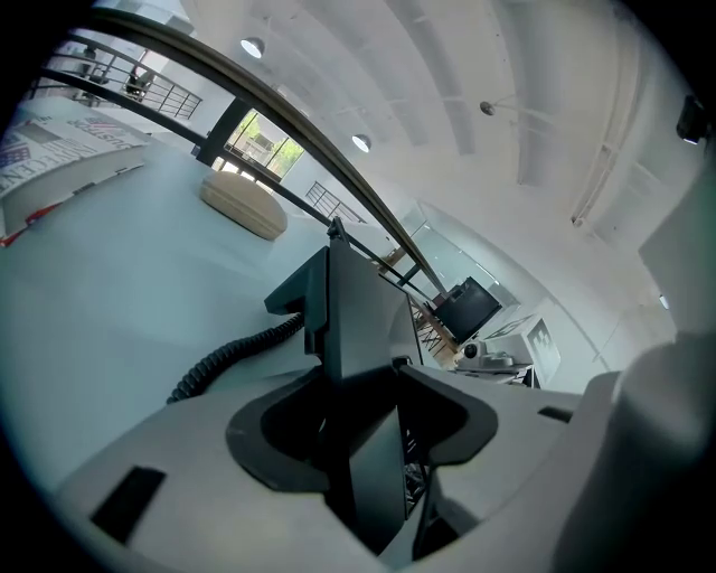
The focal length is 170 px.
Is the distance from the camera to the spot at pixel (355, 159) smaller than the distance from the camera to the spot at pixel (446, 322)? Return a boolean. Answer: false
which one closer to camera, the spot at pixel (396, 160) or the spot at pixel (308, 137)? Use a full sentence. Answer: Measured from the camera, the closer of the spot at pixel (396, 160) and the spot at pixel (308, 137) is the spot at pixel (308, 137).
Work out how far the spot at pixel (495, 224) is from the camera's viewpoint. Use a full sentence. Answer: The distance between the lens and the spot at pixel (495, 224) is 7.7 ft.
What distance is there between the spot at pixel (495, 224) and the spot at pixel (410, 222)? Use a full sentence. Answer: The distance from the spot at pixel (495, 224) to the spot at pixel (410, 222) is 8.8 ft.
